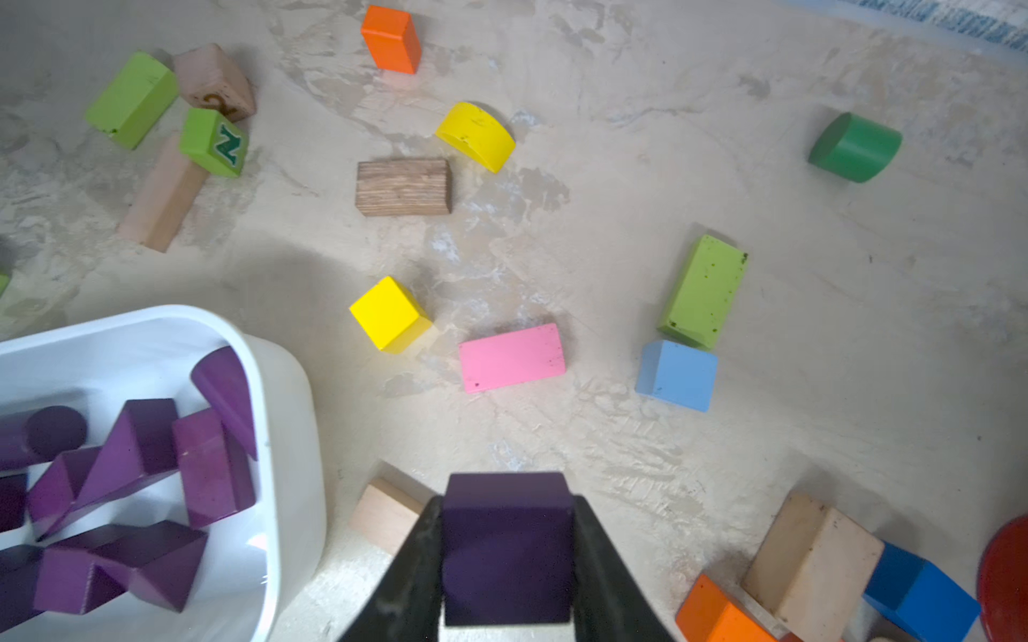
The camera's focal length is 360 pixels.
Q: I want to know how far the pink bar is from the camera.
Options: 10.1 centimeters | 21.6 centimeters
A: 21.6 centimeters
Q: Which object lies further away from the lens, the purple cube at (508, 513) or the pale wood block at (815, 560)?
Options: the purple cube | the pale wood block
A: the pale wood block
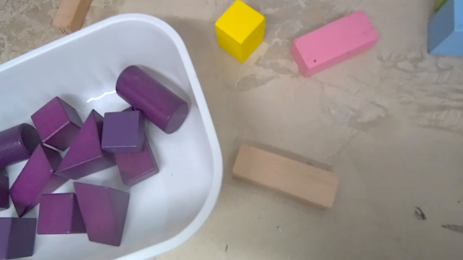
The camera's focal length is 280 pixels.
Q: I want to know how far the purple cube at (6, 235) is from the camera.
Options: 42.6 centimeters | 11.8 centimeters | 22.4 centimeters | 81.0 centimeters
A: 22.4 centimeters
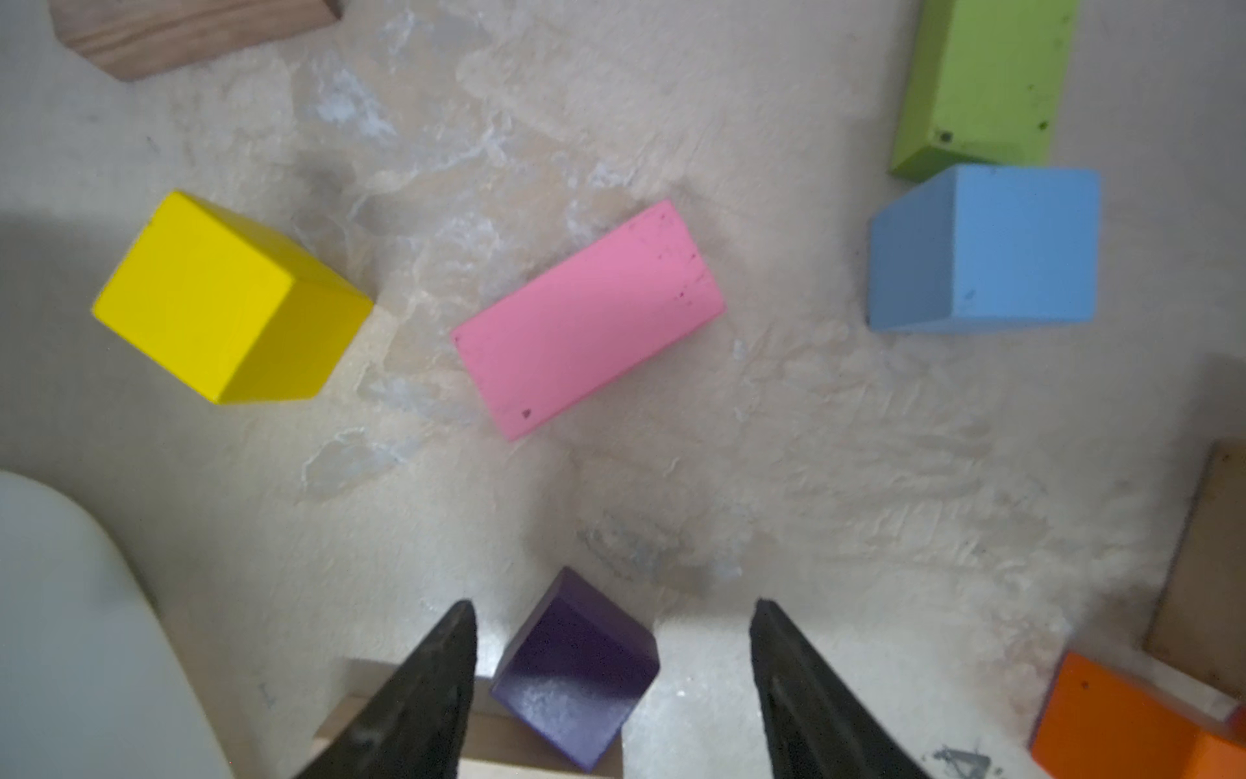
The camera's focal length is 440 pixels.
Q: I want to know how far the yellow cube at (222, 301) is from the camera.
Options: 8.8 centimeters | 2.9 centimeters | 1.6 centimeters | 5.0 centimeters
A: 8.8 centimeters
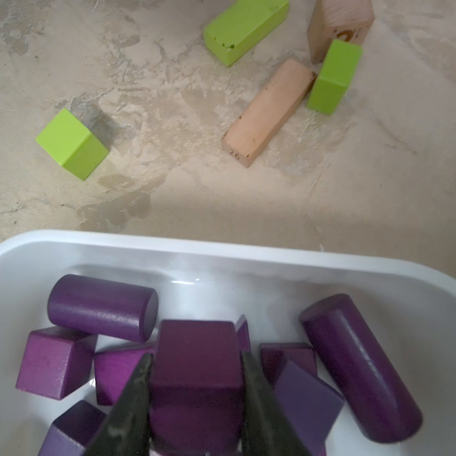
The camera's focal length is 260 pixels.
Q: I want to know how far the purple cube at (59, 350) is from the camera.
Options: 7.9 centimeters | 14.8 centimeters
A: 14.8 centimeters
